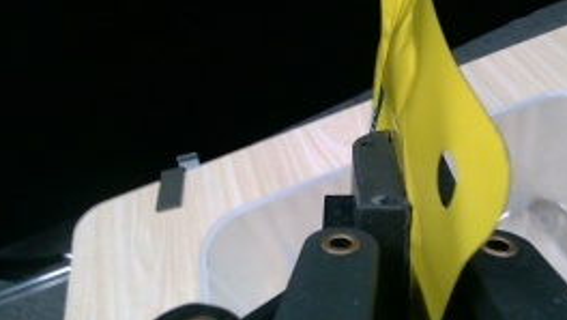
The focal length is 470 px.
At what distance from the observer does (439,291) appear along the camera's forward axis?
0.227ft

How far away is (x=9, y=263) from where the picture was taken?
123.8cm

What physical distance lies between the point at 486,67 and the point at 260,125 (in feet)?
2.151

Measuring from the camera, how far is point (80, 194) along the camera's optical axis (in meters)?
1.052

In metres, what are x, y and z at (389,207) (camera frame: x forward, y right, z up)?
(0.075, 0.017, -0.008)

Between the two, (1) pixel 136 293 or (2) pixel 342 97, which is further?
(2) pixel 342 97

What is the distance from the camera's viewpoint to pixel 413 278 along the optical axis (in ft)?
0.254

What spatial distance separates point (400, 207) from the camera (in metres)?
0.075

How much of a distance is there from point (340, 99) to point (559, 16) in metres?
0.594

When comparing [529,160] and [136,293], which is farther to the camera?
[136,293]

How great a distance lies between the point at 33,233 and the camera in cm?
110.5

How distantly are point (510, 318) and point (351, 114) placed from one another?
14.73 inches

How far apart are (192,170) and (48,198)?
73.4 cm

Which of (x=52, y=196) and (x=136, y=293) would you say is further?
(x=52, y=196)

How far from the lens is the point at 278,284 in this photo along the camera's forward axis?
30.5 cm

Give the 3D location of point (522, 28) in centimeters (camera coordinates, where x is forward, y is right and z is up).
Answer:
(106.9, 59.0, 32.3)

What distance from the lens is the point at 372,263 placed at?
65 millimetres
